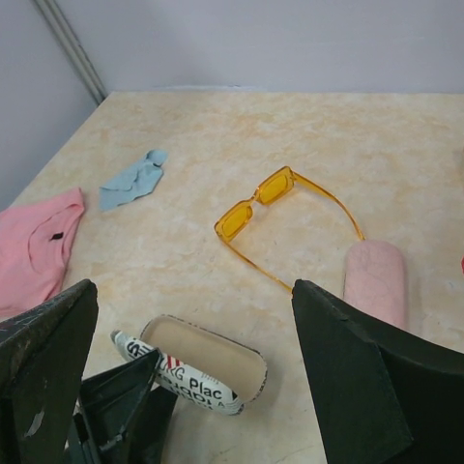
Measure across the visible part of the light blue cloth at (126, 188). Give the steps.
Actual size ≈ 14.9 cm
Opposite edges: (101, 207), (165, 160)
Apparent size = √((165 - 101)² + (207 - 160)²) = 79 px
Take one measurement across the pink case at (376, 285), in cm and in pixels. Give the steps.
Actual size ≈ 6.3 cm
Opposite edges: (344, 285), (406, 285)
Apparent size = 406 - 344 = 62 px
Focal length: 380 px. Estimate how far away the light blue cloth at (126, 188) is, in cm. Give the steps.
Distance from the camera = focal length × actual size / apparent size = 380 × 14.9 / 79 = 71.7 cm
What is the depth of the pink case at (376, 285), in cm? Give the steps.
Distance from the camera = focal length × actual size / apparent size = 380 × 6.3 / 62 = 38.6 cm
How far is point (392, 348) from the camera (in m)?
0.079
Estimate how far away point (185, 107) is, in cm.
80.8
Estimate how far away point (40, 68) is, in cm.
84.6
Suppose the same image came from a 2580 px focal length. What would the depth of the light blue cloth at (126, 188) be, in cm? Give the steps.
Distance from the camera = focal length × actual size / apparent size = 2580 × 14.9 / 79 = 486.6 cm
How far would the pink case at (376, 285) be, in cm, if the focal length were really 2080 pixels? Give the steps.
Distance from the camera = focal length × actual size / apparent size = 2080 × 6.3 / 62 = 211.4 cm
